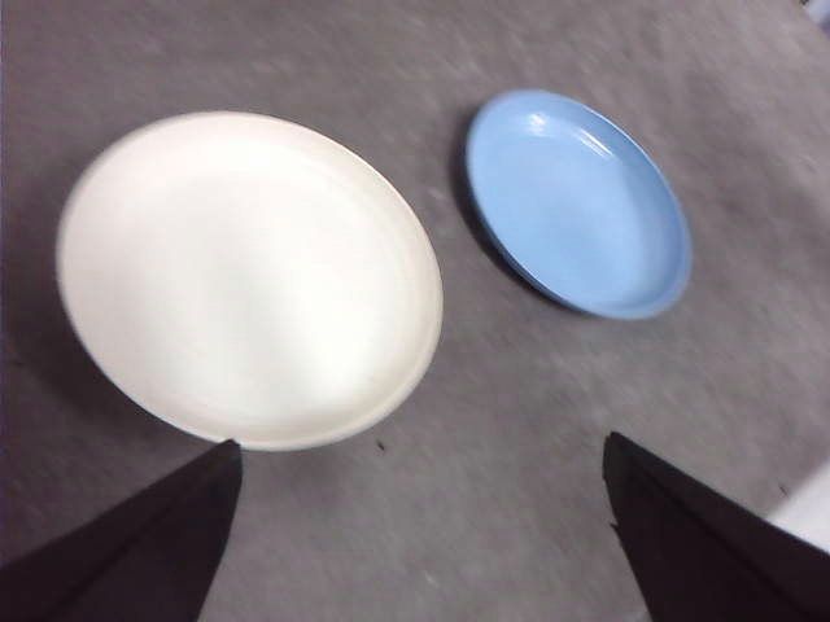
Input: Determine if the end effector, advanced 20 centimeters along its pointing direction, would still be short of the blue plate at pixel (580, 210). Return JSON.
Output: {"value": true}
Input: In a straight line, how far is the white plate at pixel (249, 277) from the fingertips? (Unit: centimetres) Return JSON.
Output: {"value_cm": 24.4}
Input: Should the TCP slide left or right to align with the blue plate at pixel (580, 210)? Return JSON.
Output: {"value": "right"}
